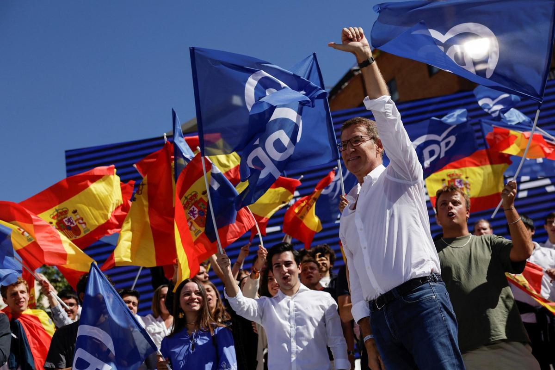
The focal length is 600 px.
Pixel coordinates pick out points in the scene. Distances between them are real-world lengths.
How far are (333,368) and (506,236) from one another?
26.6 ft

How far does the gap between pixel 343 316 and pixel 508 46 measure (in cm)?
282

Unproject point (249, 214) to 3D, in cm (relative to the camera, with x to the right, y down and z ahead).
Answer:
(-36, 37, 752)

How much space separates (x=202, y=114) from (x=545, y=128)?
10.6m

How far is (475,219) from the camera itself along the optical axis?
524 inches

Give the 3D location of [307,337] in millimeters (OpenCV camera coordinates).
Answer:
(279, 1424, 5625)

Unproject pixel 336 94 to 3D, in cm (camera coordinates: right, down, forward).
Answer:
(334, -515, 3412)

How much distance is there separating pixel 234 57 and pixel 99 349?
3.06 metres

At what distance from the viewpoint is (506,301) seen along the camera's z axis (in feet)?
15.8

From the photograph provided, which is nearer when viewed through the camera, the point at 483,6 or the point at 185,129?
the point at 483,6

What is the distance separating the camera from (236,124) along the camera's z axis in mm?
5969

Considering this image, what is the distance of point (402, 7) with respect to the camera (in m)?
4.76

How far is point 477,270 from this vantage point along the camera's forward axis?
4867mm

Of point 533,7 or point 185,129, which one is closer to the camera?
point 533,7

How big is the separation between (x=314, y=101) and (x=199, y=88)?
46.9 inches

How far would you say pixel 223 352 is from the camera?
571cm

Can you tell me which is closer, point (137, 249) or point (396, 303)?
point (396, 303)

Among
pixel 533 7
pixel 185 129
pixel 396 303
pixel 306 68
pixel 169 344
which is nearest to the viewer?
pixel 396 303

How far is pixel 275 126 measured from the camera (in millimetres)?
5895

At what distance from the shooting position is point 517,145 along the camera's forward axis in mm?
9805

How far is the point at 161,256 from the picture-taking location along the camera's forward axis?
7.88 m

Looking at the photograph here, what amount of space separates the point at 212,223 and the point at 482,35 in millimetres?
3252

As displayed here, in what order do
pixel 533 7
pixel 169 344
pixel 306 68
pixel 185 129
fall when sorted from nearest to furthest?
pixel 533 7 → pixel 169 344 → pixel 306 68 → pixel 185 129
